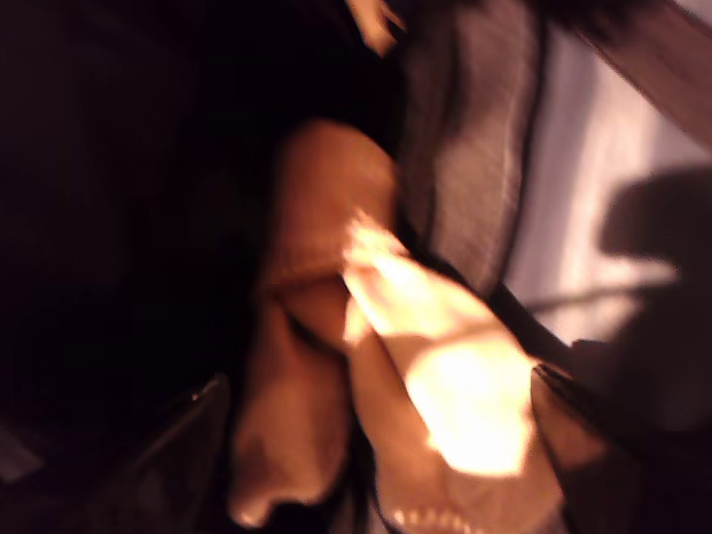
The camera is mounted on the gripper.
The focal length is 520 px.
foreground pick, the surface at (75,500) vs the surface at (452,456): surface at (75,500)
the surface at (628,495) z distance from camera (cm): 9.1
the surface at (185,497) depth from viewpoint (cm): 10.8
